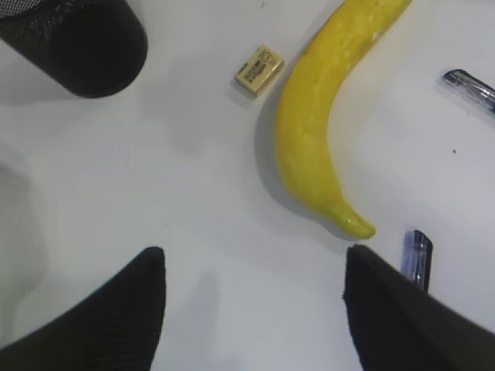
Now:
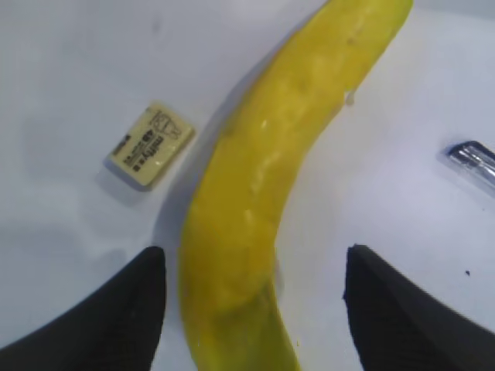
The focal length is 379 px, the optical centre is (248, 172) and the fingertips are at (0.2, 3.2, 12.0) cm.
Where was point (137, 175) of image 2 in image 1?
[250, 85]
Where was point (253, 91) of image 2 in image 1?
[320, 32]
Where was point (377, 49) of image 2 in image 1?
[393, 8]
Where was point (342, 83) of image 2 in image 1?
[372, 28]
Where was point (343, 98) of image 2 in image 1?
[373, 36]
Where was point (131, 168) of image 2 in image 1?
[247, 81]
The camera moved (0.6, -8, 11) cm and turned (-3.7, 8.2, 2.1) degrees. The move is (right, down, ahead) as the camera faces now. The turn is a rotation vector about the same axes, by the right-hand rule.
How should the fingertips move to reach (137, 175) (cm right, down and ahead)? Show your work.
Same point in image 1: (250, 85)
Lens distortion: small
With the camera's turn undone = (250, 85) rotated by (3.7, -8.2, -2.1) degrees = (191, 59)
Parallax in y = 59 - 175 = -116 px
Pixels from centre = 59 - 172 = -113 px
Depth = (focal length * move down - pixels from centre * move ahead) / parallax = (379 * (-8) - (-113) * 11) / (-116) = (-3032 - (-1243)) / (-116) = -1789 / (-116) = 15.4 cm
Right of the camera = (x - centre x) * depth / focal length = (137 - 248) * 15.4 / 379 = -4.5 cm
Down from the camera = (y - centre y) * depth / focal length = (175 - 172) * 15.4 / 379 = 0.1 cm
From the fingertips = (right, down, depth) - fingertips = (-4.5, 0.1, 15.4) - (0.2, 3.2, 12.0) = (-4.7, -3.1, 3.4) cm
Between the fingers? no
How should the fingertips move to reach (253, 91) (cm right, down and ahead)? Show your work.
Same point in image 1: (320, 32)
Lens distortion: small
With the camera's turn undone = (320, 32) rotated by (3.7, -8.2, -2.1) degrees = (260, 4)
Parallax in y = 4 - 91 = -87 px
Pixels from centre = 4 - 172 = -168 px
Depth = (focal length * move down - pixels from centre * move ahead) / parallax = (379 * (-8) - (-168) * 11) / (-87) = (-3032 - (-1848)) / (-87) = -1184 / (-87) = 13.6 cm
Right of the camera = (x - centre x) * depth / focal length = (253 - 248) * 13.6 / 379 = 0.2 cm
Down from the camera = (y - centre y) * depth / focal length = (91 - 172) * 13.6 / 379 = -2.9 cm
From the fingertips = (right, down, depth) - fingertips = (0.2, -2.9, 13.6) - (0.2, 3.2, 12.0) = (0.0, -6.1, 1.6) cm
Between the fingers? no
